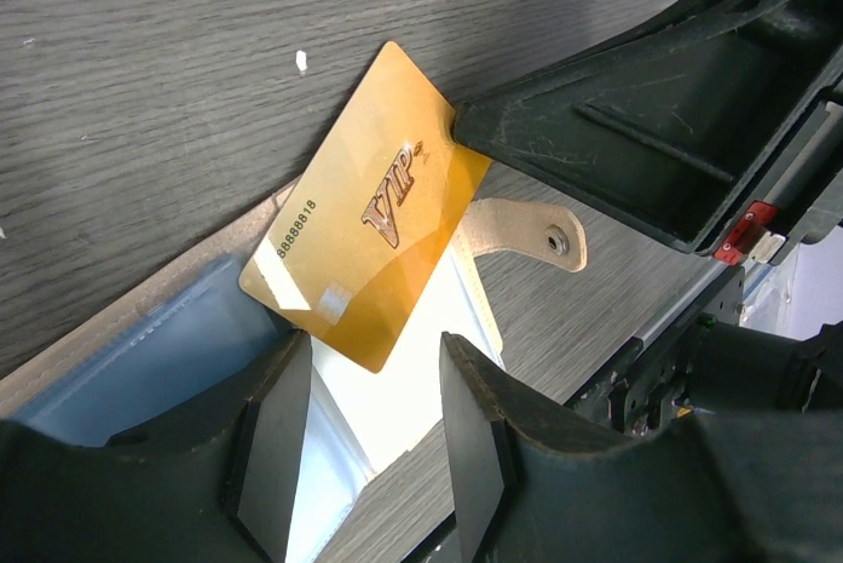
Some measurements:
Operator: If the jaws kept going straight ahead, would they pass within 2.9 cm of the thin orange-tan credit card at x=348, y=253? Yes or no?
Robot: Yes.
